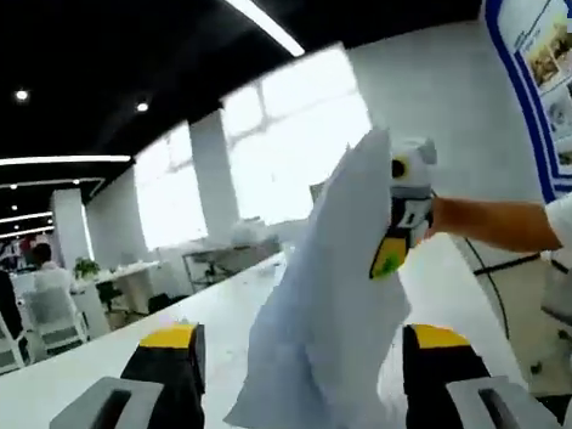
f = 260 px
Input: Give me the range from the camera to the spot at pixel [265, 118].
Output: About 3.13 m
Input: Give me the range from the camera to the spot at pixel [509, 170].
Output: About 1.65 m
Input: Give me the range from the camera to the spot at pixel [170, 220].
Output: About 4.09 m
Input: Give me the range from the camera to the spot at pixel [239, 182].
Output: About 3.53 m
Input: Give me the range from the camera to the spot at pixel [315, 79].
Output: About 2.71 m
Input: Give me the range from the camera to the spot at pixel [196, 190].
Output: About 3.72 m
